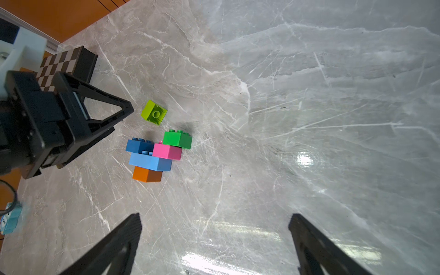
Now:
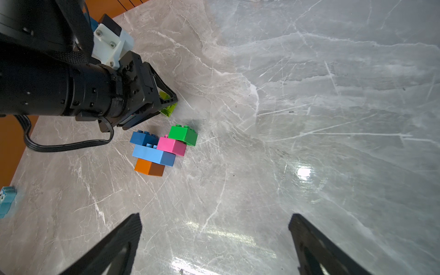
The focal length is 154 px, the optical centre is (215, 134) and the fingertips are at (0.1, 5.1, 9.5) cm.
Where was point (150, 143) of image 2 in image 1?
[146, 150]
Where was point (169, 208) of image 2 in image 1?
[170, 212]
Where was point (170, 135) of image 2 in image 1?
[164, 141]
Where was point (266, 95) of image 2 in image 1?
[257, 92]
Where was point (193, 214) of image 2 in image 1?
[194, 216]
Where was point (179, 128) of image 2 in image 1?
[172, 134]
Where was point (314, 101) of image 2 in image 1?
[305, 95]
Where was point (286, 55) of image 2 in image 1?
[275, 48]
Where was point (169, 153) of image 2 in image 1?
[165, 159]
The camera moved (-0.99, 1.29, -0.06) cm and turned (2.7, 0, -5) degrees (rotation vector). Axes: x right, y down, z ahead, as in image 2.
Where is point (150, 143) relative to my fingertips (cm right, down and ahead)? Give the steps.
Same point in image 1: (146, 150)
Lens distortion: small
With the camera's turn undone = (146, 150) rotated by (-2.7, 0, 5) degrees = (144, 151)
Shift in y = 151 - 143 = 8 px, too small to triangulate
Depth ≈ 27.2 cm
Right of the camera = (x - centre x) · depth / focal length = (150 - 215) · 27.2 / 154 = -11.5 cm
Down from the camera = (y - centre y) · depth / focal length = (143 - 134) · 27.2 / 154 = 1.6 cm
Offset = (right, down, depth) - fingertips = (-11.5, 1.6, 27.2) - (0.1, 5.1, 9.5) = (-11.6, -3.5, 17.7) cm
Would closing now pinch that exact spot? no
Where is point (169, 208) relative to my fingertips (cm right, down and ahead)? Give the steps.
Same point in image 1: (170, 212)
Lens distortion: small
With the camera's turn undone = (170, 212) rotated by (-2.7, 0, 5) degrees = (162, 217)
Shift in y = 217 - 208 = 9 px, too small to triangulate
Depth ≈ 23.9 cm
Right of the camera ≈ -7.0 cm
Down from the camera ≈ 10.7 cm
Offset = (right, down, depth) - fingertips = (-7.0, 10.7, 23.9) - (0.1, 5.1, 9.5) = (-7.1, 5.6, 14.4) cm
Would closing now pinch that exact spot? no
